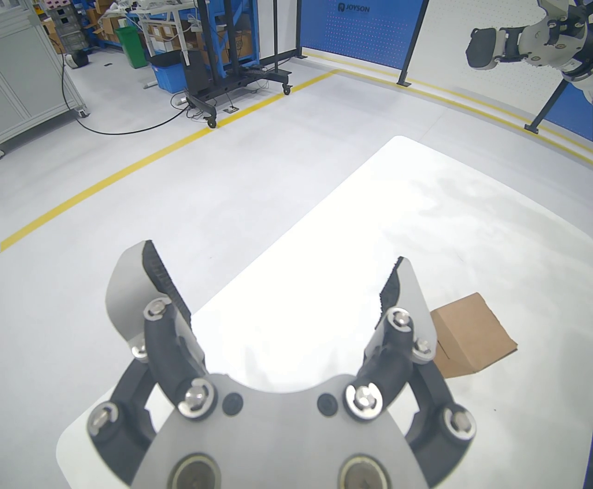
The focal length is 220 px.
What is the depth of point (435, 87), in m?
2.35
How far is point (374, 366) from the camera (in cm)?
6.9
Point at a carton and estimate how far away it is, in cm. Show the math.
Location: (471, 336)
Opposite edges: (448, 304), (484, 368)
Size in pixels = sqrt((484 - 448)**2 + (368 - 304)**2) = 73 px
True size ~ 7.8 cm
Distance from the camera = focal length * true size / size in pixels = 220 * 7.8 / 73 = 23.5 cm
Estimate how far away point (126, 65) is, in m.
3.03
